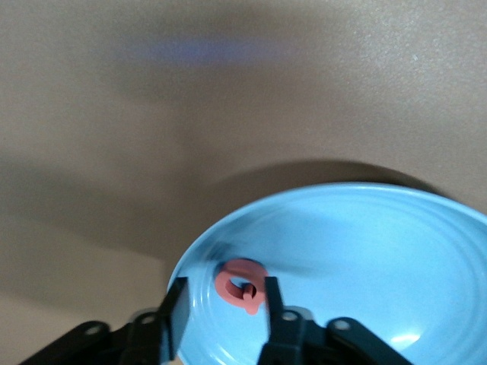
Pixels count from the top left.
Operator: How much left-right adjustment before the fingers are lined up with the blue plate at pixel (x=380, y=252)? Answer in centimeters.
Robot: Should be 8.3 centimeters right.
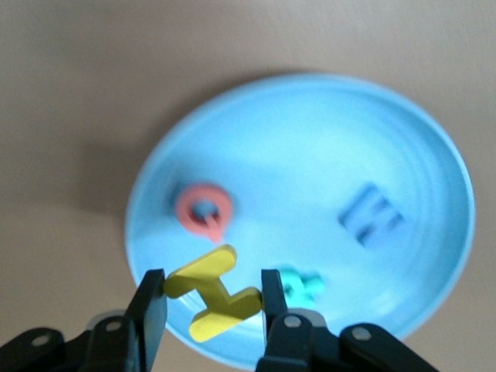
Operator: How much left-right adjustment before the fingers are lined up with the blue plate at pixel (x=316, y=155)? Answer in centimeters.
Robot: Should be 5.6 centimeters right.
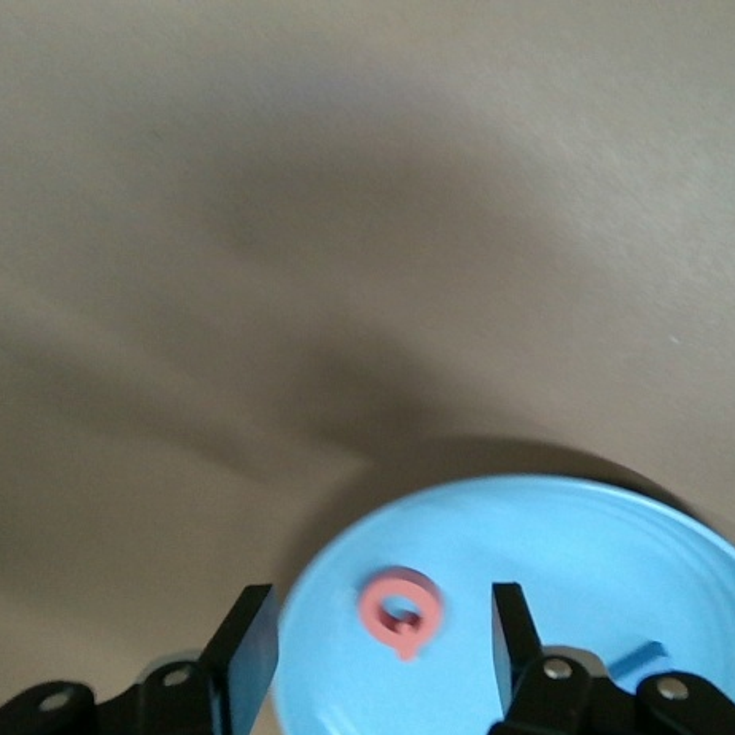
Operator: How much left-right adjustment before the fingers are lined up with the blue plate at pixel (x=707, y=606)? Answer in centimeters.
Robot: Should be 11.6 centimeters right.
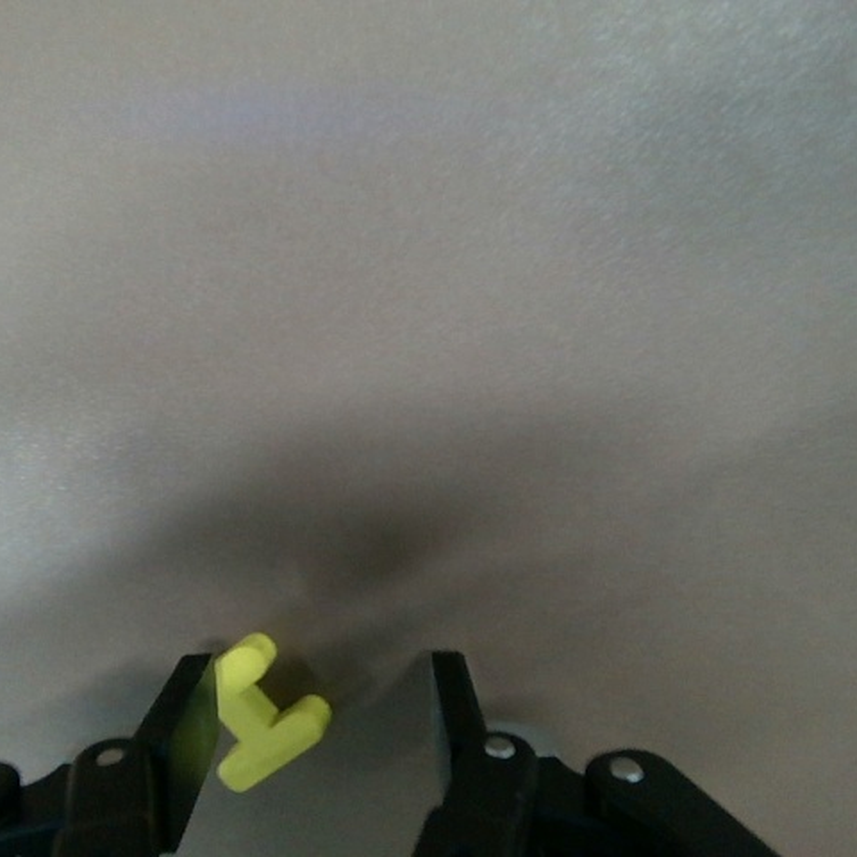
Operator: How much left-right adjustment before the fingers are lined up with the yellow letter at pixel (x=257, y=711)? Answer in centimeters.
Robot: Should be 1.5 centimeters left.
